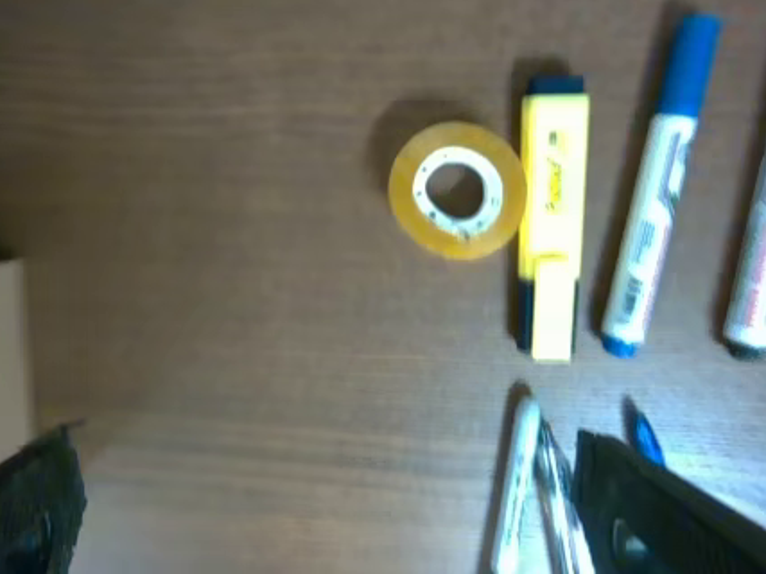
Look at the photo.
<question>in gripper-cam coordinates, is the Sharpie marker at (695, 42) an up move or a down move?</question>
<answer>up</answer>
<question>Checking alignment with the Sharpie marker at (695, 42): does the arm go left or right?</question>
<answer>right</answer>
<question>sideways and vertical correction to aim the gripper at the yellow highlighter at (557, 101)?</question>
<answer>right by 9 cm, up by 3 cm</answer>
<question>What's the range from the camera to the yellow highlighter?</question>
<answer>approximately 23 cm</answer>
